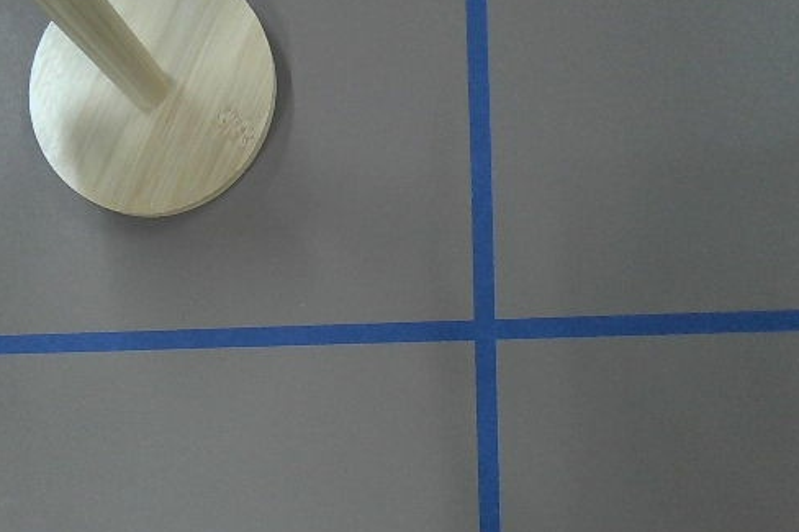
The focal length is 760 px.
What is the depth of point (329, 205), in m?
0.381
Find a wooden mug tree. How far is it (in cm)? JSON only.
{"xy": [153, 69], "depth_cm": 35.5}
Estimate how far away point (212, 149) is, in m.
0.375
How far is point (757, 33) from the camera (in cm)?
35.4
